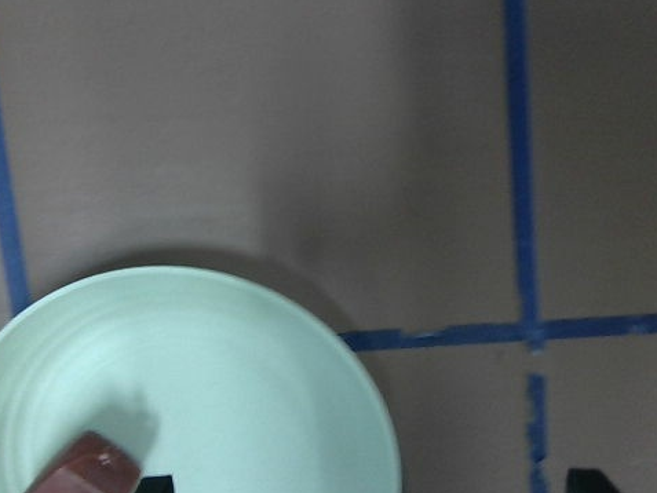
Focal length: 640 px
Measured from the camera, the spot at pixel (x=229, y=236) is 11.7 in away.
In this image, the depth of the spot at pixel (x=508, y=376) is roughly 12.3 in.
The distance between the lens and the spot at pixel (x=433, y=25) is 11.5 in.
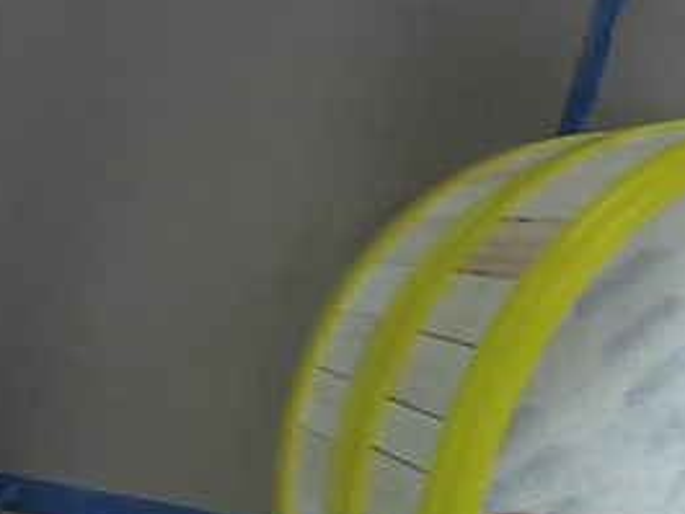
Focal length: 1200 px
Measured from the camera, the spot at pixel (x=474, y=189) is 13.7 in away.
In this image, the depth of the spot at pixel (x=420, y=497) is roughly 10.3 in.
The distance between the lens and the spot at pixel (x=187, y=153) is 14.0 in.
